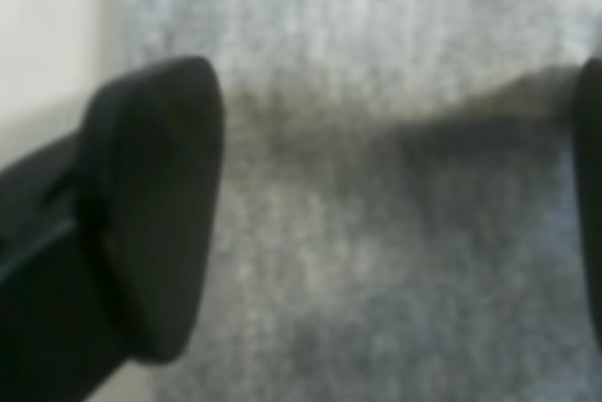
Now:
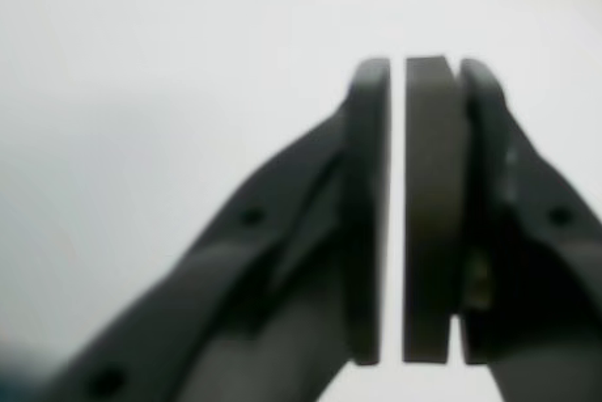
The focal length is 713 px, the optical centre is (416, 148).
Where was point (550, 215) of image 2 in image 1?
on the gripper
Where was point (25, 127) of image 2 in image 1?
out of view
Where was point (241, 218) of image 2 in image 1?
on the gripper
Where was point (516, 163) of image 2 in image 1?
on the gripper
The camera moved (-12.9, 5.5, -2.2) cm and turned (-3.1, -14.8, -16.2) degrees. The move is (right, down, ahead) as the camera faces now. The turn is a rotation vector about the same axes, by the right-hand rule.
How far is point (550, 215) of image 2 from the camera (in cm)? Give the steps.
Same point in image 1: it moves with the camera, so can't triangulate
Estimated depth ≈ 8.4 cm
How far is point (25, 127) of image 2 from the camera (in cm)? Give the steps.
Same point in image 1: out of view, so can't triangulate
Estimated depth ≈ 29.7 cm
